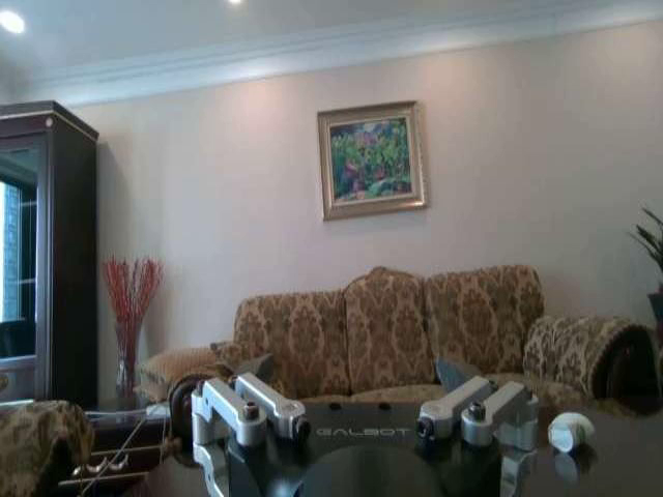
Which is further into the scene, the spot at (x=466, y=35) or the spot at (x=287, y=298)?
The spot at (x=466, y=35).
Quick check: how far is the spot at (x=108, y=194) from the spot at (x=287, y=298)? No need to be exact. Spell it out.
Six feet.
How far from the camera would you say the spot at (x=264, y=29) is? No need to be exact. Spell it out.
Nine feet.
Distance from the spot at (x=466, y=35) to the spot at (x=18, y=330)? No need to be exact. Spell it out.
Twelve feet.
